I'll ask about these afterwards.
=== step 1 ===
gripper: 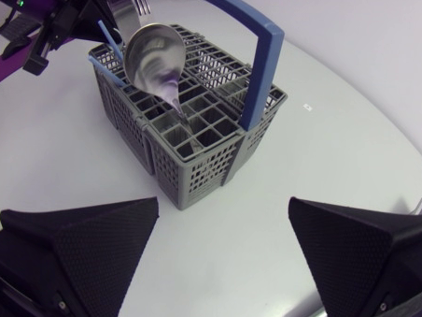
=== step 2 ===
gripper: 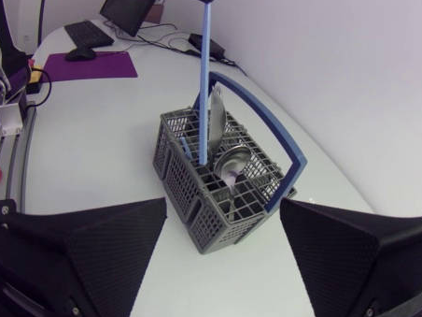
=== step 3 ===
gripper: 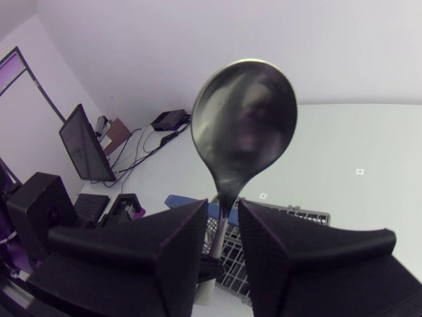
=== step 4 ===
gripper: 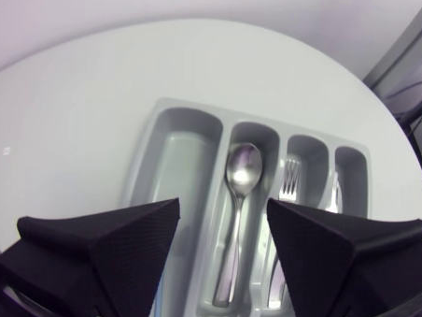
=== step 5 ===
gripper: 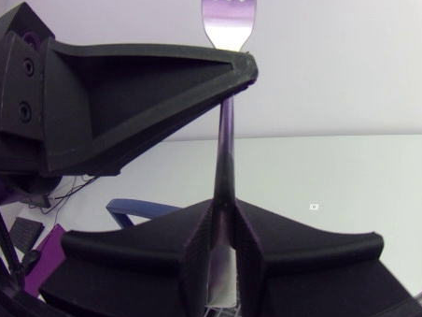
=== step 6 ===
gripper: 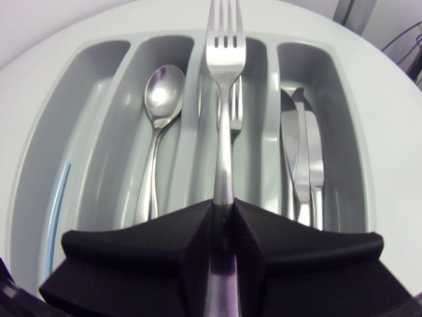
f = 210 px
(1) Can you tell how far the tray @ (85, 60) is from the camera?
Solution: 194 millimetres.
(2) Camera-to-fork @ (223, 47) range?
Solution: 123 millimetres.
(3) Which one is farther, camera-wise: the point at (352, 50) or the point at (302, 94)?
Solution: The point at (352, 50).
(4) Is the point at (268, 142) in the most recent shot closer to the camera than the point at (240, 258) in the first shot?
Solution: Yes.
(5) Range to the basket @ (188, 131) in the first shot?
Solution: 170 millimetres.
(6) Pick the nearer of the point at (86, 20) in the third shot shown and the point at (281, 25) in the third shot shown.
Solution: The point at (281, 25) in the third shot shown.
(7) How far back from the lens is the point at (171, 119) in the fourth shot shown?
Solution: 252 millimetres.
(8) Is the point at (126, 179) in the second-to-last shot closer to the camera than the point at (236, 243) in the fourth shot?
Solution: No.
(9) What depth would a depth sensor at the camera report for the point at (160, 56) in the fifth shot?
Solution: 68 millimetres.
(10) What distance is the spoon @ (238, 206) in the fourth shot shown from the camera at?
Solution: 250 millimetres.
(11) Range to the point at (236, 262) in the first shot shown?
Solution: 230 millimetres.
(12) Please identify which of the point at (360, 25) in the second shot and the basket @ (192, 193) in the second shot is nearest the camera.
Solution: The basket @ (192, 193) in the second shot.
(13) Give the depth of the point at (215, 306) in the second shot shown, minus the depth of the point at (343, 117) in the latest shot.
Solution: 121 millimetres.
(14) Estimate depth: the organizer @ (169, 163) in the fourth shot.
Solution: 268 millimetres.
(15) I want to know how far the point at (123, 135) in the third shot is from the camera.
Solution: 2220 millimetres.
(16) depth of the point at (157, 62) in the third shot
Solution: 1000 millimetres.
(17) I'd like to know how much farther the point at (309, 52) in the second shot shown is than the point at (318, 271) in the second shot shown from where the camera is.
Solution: 631 millimetres.
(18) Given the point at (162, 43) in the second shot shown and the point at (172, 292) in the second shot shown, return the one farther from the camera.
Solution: The point at (162, 43) in the second shot shown.
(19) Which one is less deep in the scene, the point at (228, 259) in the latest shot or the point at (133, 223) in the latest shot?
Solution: The point at (228, 259) in the latest shot.
